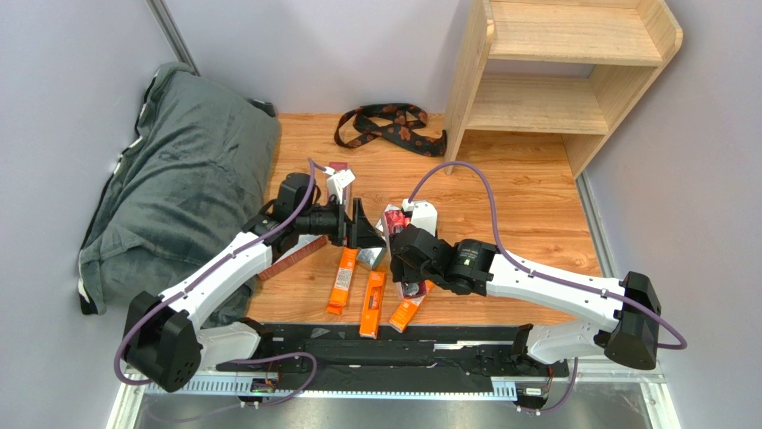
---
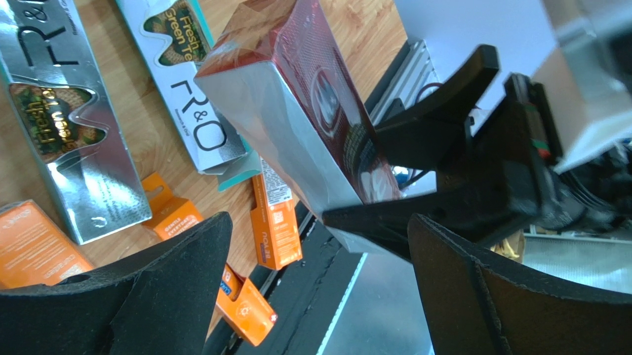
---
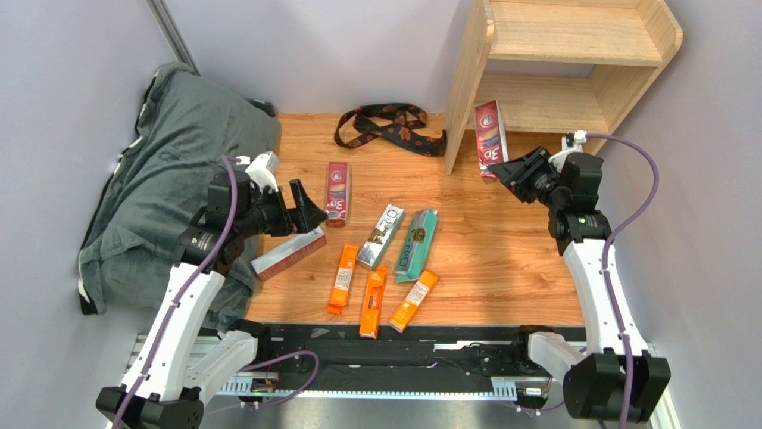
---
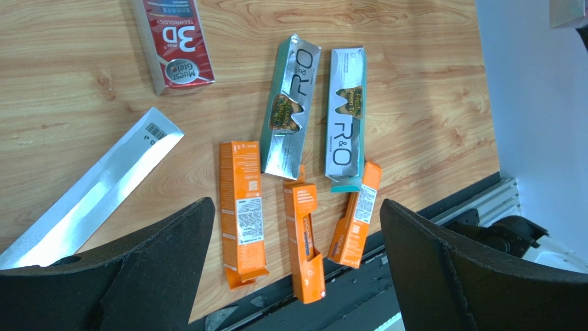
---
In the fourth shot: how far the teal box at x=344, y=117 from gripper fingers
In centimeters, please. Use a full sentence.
The distance from the fingertips to the teal box at x=344, y=117 is 30.1cm.
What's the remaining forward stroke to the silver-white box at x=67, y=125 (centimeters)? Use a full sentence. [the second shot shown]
The along-axis distance from the fingertips to the silver-white box at x=67, y=125 works out to 7.2cm.
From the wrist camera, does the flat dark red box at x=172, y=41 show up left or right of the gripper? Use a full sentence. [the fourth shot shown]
To reach the flat dark red box at x=172, y=41, the hand has to go left.
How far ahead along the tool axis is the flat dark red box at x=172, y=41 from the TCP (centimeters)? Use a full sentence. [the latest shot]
Looking down the gripper's axis, the fingertips are behind the flat dark red box at x=172, y=41 by 22.1cm.
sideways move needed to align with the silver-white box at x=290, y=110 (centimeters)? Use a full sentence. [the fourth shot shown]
Laterally, the silver-white box at x=290, y=110 lies away from the gripper tips by 1.1cm left.
